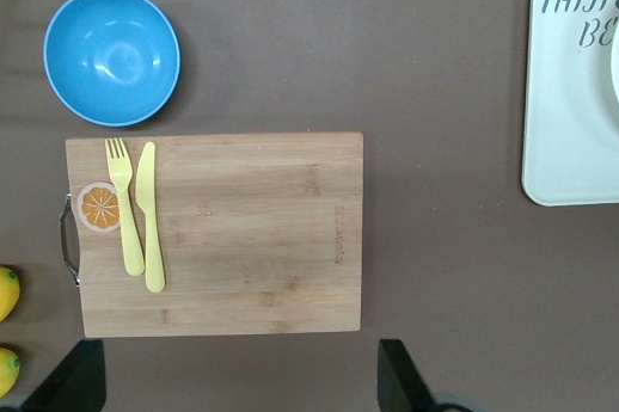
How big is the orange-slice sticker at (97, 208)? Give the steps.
Real size ≈ 5.8 cm
Endpoints: (97, 182), (97, 232)
Size in the image = 232 - 182 = 50 px
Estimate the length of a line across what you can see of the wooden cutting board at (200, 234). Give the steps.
Real size ≈ 32.5 cm
Endpoints: (79, 236), (361, 232)
Size in the image = sqrt((361 - 79)^2 + (236 - 232)^2) = 282 px
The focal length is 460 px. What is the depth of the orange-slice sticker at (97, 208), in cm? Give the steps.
Distance = focal length * real size / size in the image = 460 * 5.8 / 50 = 53.4 cm
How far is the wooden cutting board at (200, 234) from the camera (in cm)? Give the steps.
Distance = focal length * real size / size in the image = 460 * 32.5 / 282 = 53.0 cm
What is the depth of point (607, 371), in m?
0.577
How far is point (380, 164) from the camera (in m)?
0.531
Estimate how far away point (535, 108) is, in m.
0.519
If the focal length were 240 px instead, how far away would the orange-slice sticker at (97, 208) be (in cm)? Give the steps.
Distance = focal length * real size / size in the image = 240 * 5.8 / 50 = 27.8 cm
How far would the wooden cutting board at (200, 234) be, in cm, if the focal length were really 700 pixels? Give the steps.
Distance = focal length * real size / size in the image = 700 * 32.5 / 282 = 80.7 cm
